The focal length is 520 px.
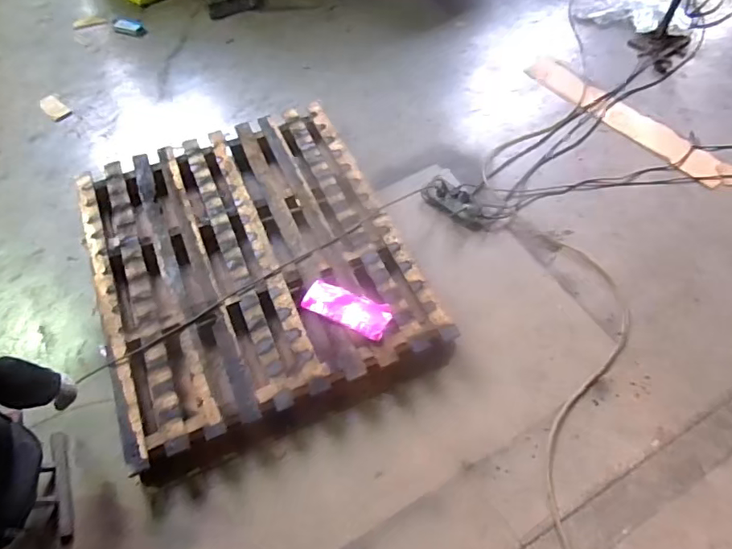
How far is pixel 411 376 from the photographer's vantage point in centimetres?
158.1

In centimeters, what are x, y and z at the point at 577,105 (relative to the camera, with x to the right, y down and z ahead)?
(93.2, -74.1, 229.5)

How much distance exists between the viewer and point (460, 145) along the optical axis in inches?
85.90

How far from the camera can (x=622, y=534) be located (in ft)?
4.46

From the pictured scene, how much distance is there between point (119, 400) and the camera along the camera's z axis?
152.1 centimetres

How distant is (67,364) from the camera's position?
1742mm

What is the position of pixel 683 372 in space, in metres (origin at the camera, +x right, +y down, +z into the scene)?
(0.988, 0.304, 1.625)

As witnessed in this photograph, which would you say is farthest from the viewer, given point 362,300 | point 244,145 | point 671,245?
point 244,145

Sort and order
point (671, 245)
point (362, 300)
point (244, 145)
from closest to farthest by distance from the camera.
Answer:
point (362, 300)
point (671, 245)
point (244, 145)

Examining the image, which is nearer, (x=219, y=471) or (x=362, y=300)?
(x=219, y=471)

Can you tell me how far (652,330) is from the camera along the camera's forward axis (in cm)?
169.4

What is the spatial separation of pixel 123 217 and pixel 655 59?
2444mm

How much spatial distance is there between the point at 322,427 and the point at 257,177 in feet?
3.21

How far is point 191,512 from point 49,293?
1.01m

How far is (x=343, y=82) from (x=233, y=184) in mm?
816

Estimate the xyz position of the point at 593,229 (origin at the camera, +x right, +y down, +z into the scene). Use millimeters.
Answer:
(813, -163, 1867)

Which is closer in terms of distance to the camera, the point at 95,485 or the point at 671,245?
the point at 95,485

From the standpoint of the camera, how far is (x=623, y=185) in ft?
6.28

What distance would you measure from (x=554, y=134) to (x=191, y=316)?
1.61 metres

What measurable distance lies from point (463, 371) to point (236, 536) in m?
0.78

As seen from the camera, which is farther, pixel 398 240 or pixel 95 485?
pixel 398 240

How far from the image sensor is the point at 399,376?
62.22 inches

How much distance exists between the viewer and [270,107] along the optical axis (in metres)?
2.45
